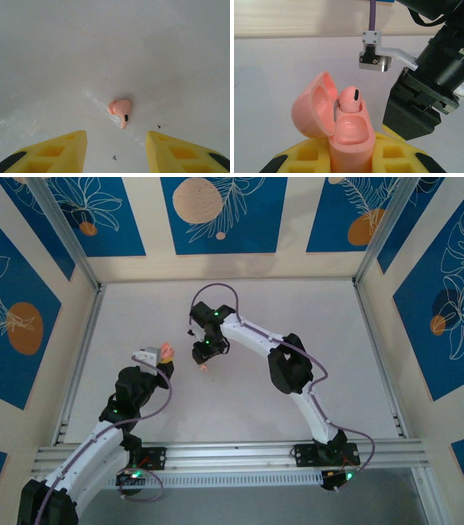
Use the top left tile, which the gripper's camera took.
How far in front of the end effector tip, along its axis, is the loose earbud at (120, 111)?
39 millimeters forward.
